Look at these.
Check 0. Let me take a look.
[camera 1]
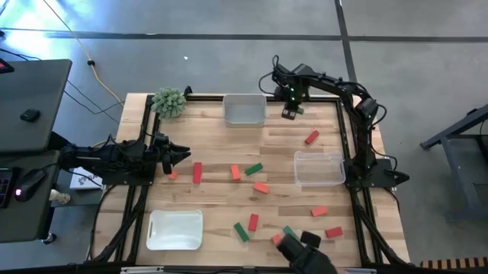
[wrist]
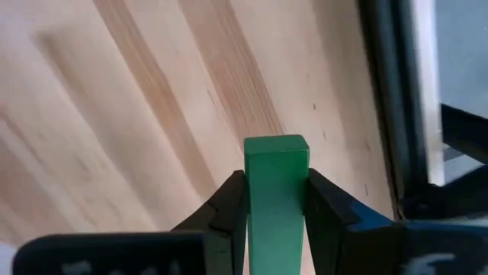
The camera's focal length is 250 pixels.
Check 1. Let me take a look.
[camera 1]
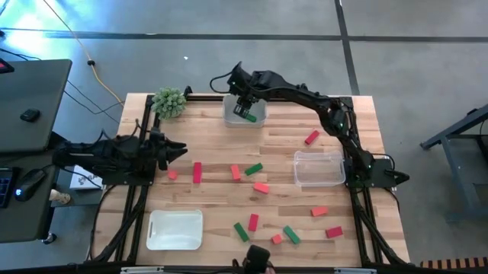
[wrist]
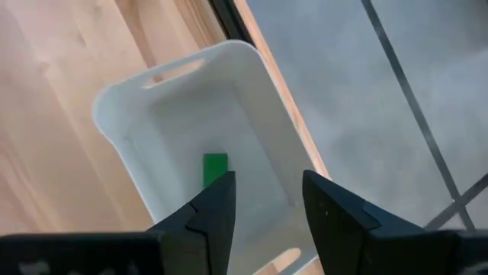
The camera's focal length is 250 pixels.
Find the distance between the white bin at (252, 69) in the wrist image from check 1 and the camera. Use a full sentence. The camera sees the white bin at (252, 69) in the wrist image from check 1 at a depth of 227 millimetres.
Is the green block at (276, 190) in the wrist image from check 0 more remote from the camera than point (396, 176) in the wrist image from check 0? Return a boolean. false
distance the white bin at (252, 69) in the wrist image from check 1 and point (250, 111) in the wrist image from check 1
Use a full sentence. A straight line from the white bin at (252, 69) in the wrist image from check 1 to point (250, 111) in the wrist image from check 1 would be 58 millimetres long.
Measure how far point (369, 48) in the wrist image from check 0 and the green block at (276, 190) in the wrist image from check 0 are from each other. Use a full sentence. Measured point to point, point (369, 48) in the wrist image from check 0 and the green block at (276, 190) in the wrist image from check 0 are 121 millimetres apart.
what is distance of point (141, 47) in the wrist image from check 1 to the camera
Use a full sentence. Point (141, 47) in the wrist image from check 1 sits 261 millimetres from the camera.
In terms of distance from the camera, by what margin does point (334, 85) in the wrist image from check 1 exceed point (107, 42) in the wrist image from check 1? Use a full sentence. The front-to-back separation from point (107, 42) in the wrist image from check 1 back to point (334, 85) in the wrist image from check 1 is 1090 millimetres.
